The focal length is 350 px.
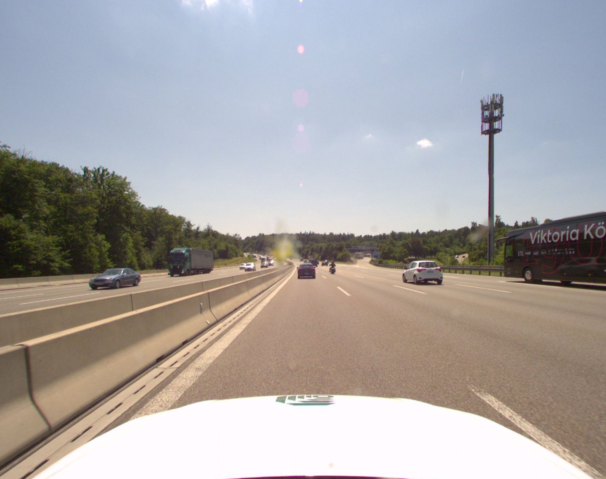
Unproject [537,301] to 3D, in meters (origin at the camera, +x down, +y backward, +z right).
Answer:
(2.24, -12.91, 8.55)

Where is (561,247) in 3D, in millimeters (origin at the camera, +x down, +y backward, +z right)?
(477, -18799, 13600)

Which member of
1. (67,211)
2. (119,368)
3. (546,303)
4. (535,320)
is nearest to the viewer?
(119,368)

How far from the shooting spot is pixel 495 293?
16.1 m

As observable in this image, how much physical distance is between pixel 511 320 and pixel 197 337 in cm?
766

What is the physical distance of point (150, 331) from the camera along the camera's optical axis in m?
5.60

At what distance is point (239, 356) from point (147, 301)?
4773mm

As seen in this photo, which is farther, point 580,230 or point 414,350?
point 580,230

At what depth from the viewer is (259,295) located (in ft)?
57.4

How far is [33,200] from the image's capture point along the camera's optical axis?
6057cm

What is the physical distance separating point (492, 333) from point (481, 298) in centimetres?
735

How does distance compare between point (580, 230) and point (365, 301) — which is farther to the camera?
point (580, 230)

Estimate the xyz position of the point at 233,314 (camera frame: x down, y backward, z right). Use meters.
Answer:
(2.35, -11.08, -2.20)

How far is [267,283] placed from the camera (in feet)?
72.8

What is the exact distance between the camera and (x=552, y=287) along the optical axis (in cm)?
1880

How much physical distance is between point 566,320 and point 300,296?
34.7ft

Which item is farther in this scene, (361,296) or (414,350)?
(361,296)

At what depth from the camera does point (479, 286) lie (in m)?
20.3

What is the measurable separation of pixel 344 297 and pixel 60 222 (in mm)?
68091

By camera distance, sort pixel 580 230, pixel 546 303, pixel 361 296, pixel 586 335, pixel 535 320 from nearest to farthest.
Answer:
pixel 586 335 < pixel 535 320 < pixel 546 303 < pixel 361 296 < pixel 580 230

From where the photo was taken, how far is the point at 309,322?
9.28 m

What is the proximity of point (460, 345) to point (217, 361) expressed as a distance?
170 inches

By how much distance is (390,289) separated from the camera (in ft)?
65.2
